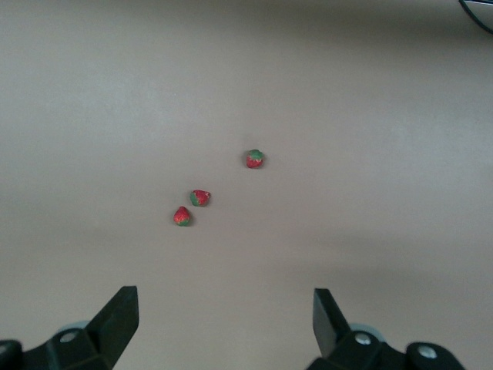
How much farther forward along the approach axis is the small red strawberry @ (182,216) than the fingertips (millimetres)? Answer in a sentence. For the fingertips to be even with the small red strawberry @ (182,216), the arm must advance 399 millimetres.
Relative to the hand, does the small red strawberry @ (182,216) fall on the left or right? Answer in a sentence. To grasp the small red strawberry @ (182,216), the jaws have to slide left.
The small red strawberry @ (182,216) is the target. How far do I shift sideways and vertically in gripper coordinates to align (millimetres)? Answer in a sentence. To center the small red strawberry @ (182,216) on the tool axis, the gripper moves 111 millimetres left and 43 millimetres down.
